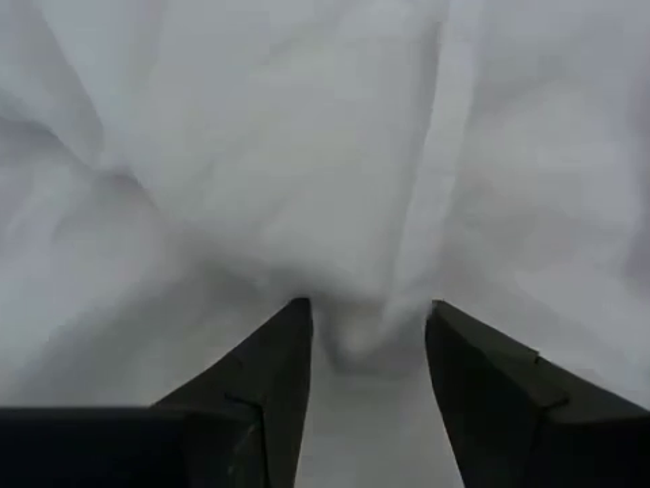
I need to know: is pixel (637, 347) nearer the camera than pixel (522, 449) is?
[A] Yes
[B] No

[B]

What distance separates pixel (499, 260) from the white shirt seen at (306, 176)?
[A] 34.6 centimetres
[B] 6.3 centimetres
[C] 11.1 centimetres
[D] 19.6 centimetres

[B]

Out of pixel (220, 330) and pixel (448, 370), which is closer in?
[A] pixel (220, 330)
[B] pixel (448, 370)

[B]

